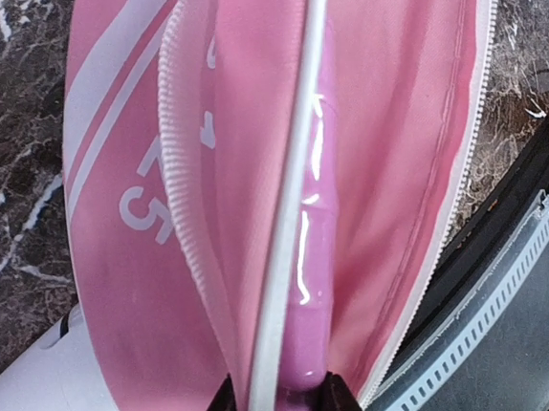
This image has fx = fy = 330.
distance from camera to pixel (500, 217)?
about 0.265 m
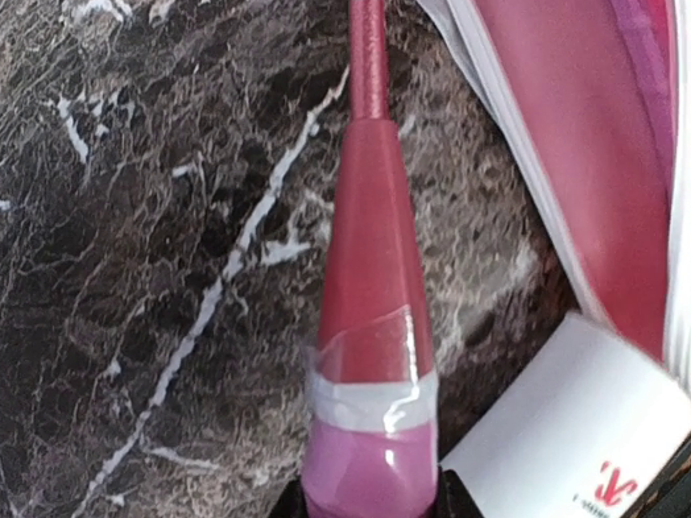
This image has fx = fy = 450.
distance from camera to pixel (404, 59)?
about 0.174 m
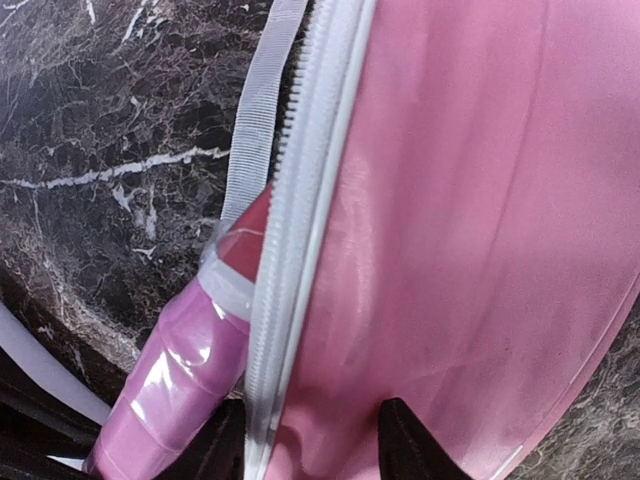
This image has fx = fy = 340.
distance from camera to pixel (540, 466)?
about 0.109 m
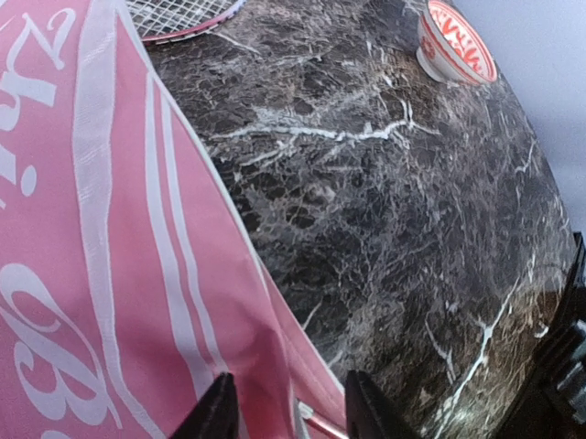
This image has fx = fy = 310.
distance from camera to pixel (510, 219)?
about 0.314 m
